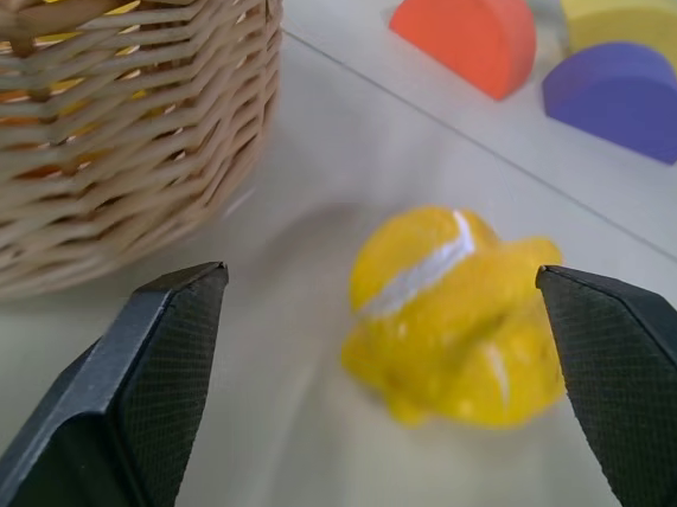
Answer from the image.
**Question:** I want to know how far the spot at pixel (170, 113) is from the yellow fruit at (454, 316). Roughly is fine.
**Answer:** about 10cm

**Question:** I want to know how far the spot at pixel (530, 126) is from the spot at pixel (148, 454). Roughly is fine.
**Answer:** about 32cm

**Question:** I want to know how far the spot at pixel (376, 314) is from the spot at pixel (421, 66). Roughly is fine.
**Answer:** about 24cm

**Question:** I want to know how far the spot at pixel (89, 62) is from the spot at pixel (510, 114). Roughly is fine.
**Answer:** about 29cm

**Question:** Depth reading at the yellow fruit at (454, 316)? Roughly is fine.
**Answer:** about 13cm

